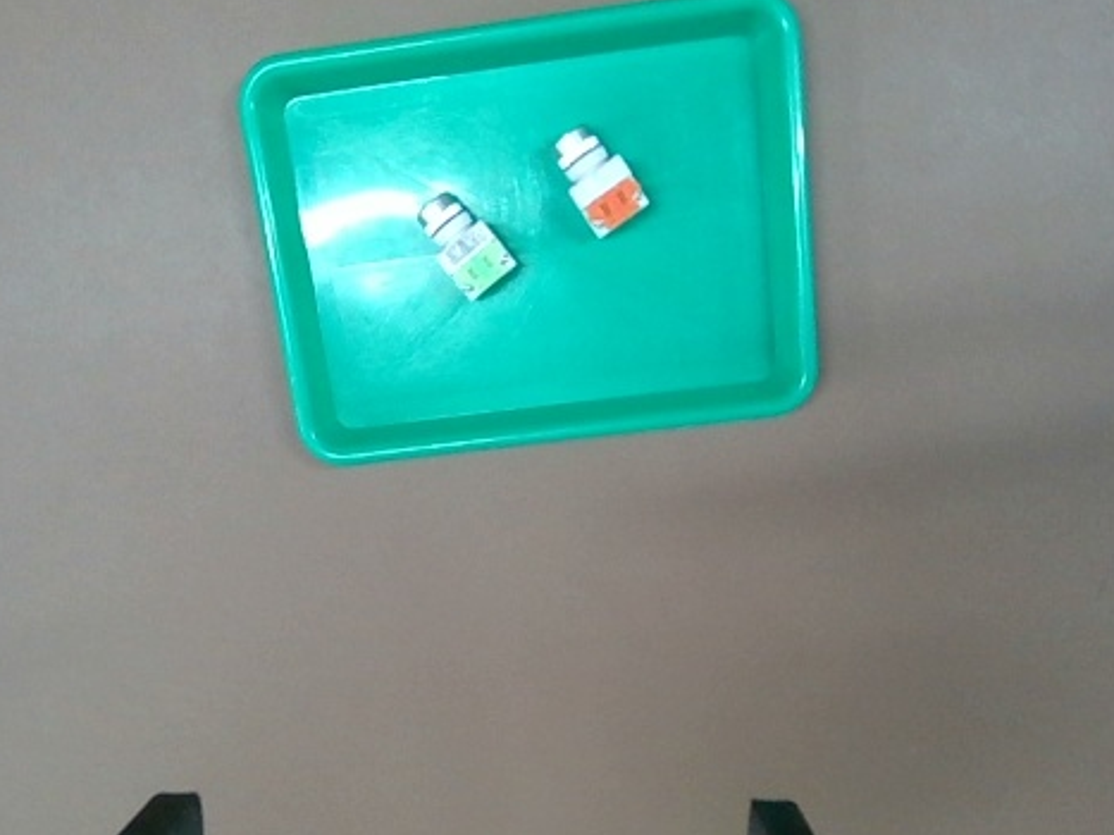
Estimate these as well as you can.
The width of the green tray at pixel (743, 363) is 337 mm.
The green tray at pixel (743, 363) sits 610 mm from the camera.
